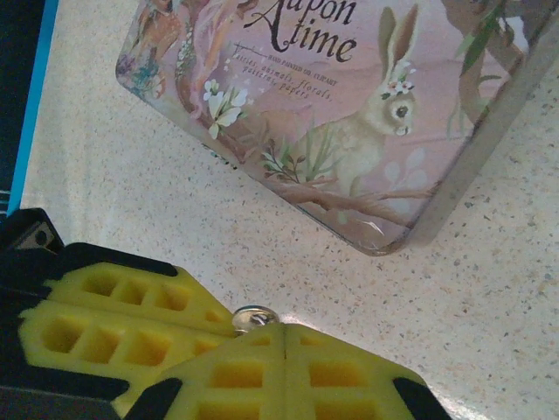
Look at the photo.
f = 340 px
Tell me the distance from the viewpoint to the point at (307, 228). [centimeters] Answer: Maybe 26 centimeters.
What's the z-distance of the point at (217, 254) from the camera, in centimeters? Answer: Its depth is about 30 centimeters.
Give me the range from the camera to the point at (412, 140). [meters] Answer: That's 0.14 meters.
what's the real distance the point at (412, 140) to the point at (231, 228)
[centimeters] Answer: That's roughly 19 centimeters.
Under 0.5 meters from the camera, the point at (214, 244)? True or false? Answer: true
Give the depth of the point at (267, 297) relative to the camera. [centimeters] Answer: That's 27 centimeters.
